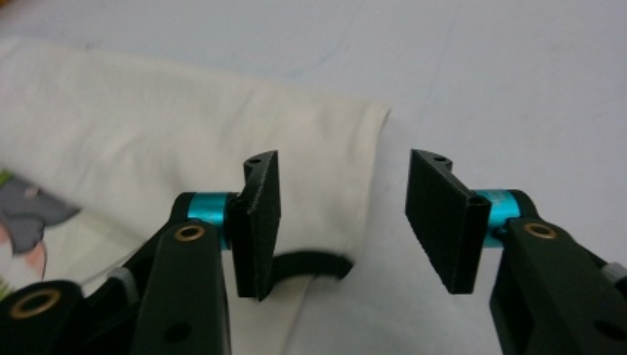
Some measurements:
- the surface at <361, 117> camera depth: 177 mm.
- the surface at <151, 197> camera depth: 172 mm.
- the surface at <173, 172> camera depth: 179 mm.
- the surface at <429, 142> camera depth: 161 mm.
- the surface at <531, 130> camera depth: 155 mm.
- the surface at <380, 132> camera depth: 170 mm.
